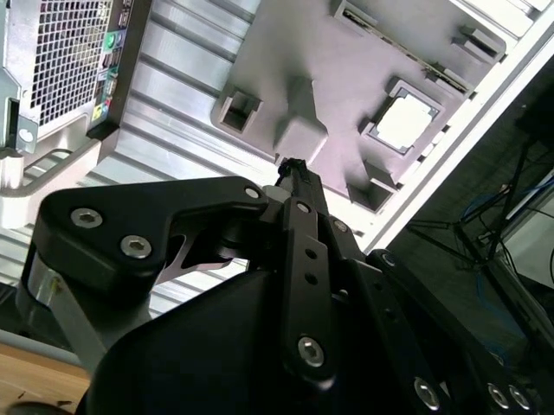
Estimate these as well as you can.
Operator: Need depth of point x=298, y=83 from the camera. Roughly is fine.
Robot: Point x=298, y=83 sits about 34 cm away.
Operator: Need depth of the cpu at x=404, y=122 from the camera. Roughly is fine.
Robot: The cpu at x=404, y=122 sits about 34 cm away.
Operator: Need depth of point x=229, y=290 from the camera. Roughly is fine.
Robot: Point x=229, y=290 sits about 8 cm away.
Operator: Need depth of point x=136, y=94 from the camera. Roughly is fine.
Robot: Point x=136, y=94 sits about 36 cm away.
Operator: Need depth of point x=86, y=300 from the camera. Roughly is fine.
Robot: Point x=86, y=300 sits about 7 cm away.
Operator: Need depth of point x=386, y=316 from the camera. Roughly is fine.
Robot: Point x=386, y=316 sits about 8 cm away.
